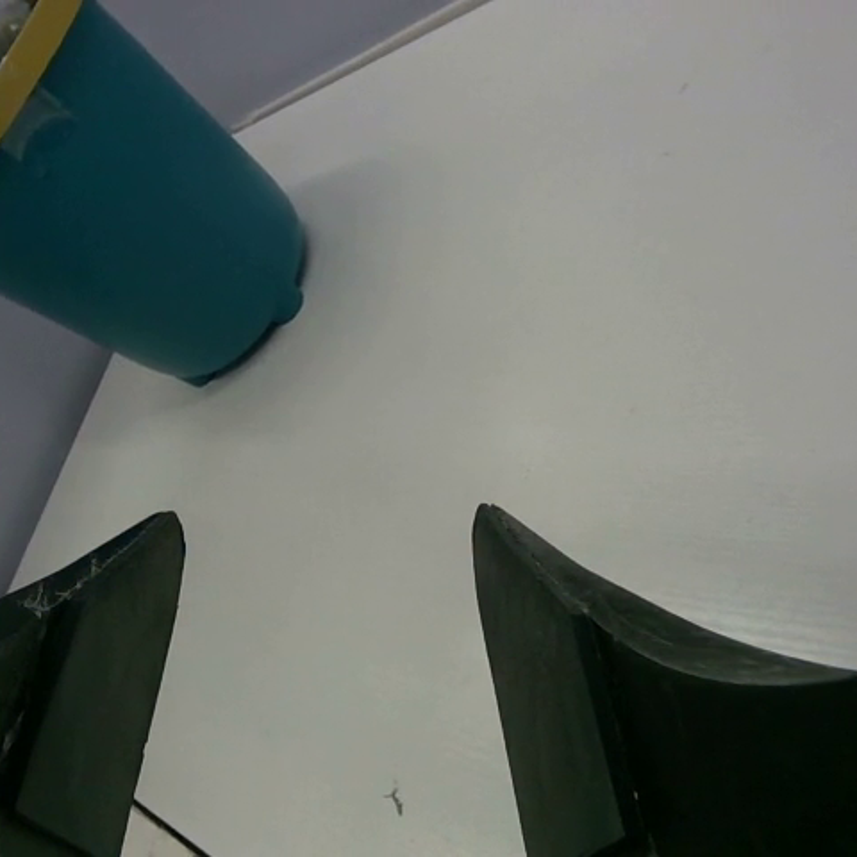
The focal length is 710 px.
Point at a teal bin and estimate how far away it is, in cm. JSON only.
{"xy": [88, 195], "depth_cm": 47.1}
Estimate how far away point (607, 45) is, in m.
0.492
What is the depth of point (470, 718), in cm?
33.9
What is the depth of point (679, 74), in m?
0.434
